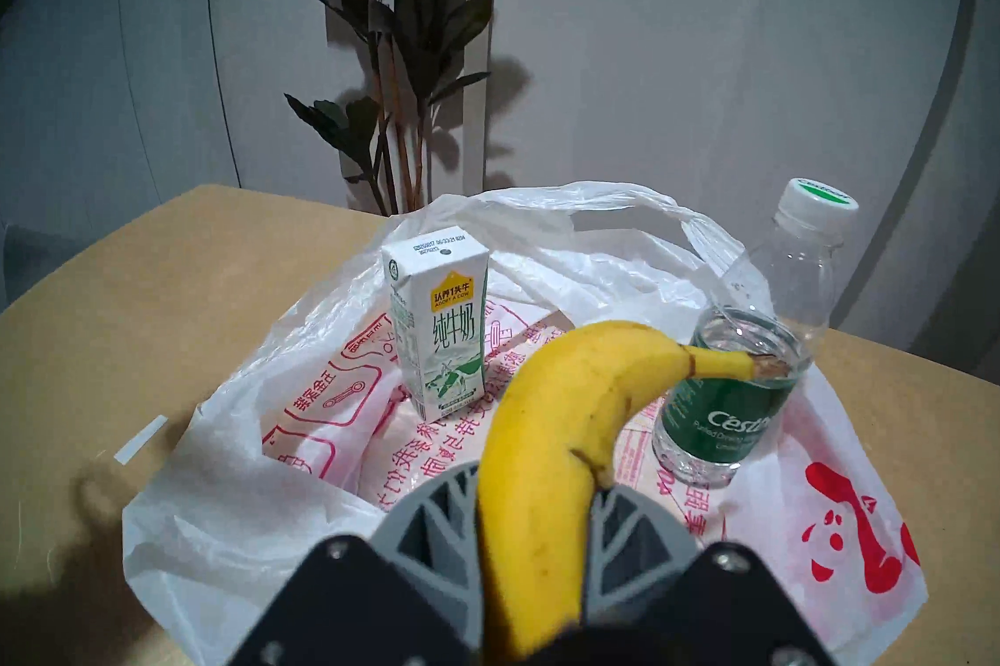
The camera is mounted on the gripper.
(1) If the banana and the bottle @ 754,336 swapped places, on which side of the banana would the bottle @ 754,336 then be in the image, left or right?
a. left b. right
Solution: a.
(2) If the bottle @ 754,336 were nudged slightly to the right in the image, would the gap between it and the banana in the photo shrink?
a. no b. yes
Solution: a.
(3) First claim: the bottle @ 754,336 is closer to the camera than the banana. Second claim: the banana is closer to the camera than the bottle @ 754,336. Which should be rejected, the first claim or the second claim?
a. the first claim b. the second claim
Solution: a.
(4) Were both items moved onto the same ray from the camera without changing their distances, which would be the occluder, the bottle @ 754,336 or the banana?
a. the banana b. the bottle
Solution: a.
